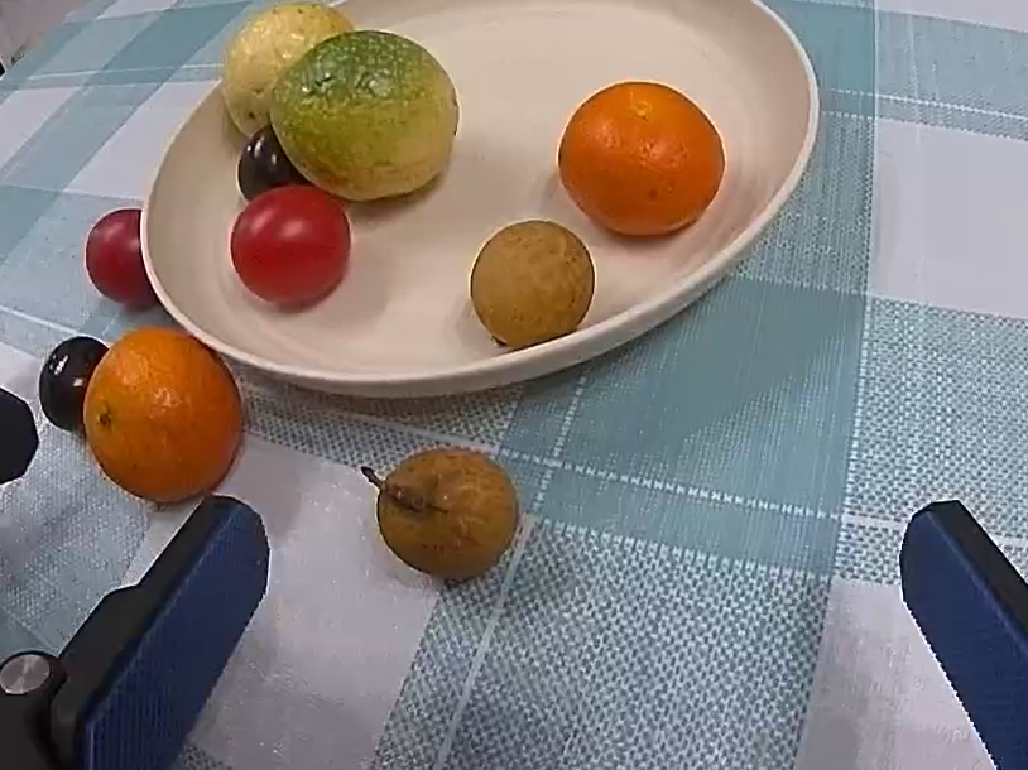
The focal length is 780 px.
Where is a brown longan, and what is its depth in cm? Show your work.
Position in the image: (448, 514)
Opposite edges: (376, 515), (519, 515)
Size in the image = 519 − 376 = 143 px
Real size ≈ 2.6 cm
Depth = focal length × real size ÷ size in the image = 780 × 2.6 ÷ 143 = 14.2 cm
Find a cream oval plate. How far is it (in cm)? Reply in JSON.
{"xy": [752, 57], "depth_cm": 22.8}
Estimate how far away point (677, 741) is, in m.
0.121
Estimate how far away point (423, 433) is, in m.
0.172
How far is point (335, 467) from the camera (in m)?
0.168
